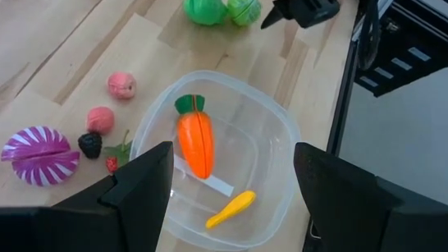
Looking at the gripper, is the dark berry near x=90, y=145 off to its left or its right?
left
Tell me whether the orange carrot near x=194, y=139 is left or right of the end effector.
left
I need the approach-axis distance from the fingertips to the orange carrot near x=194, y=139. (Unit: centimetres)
15.3
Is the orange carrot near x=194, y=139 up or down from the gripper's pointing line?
down
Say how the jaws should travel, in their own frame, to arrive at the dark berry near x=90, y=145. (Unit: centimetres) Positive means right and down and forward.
(-13.2, 7.3, 14.1)
